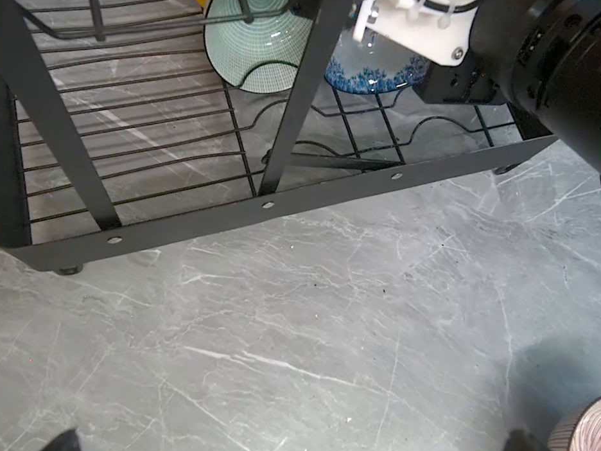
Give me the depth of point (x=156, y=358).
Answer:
Approximately 11.7 inches.
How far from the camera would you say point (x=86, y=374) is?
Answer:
Approximately 11.2 inches.
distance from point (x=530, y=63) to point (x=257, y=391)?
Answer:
Approximately 9.7 inches.
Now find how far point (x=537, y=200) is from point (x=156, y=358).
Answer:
Approximately 13.8 inches.
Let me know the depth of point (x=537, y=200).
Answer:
Approximately 15.8 inches.
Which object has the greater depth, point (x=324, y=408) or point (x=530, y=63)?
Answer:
Point (x=324, y=408).
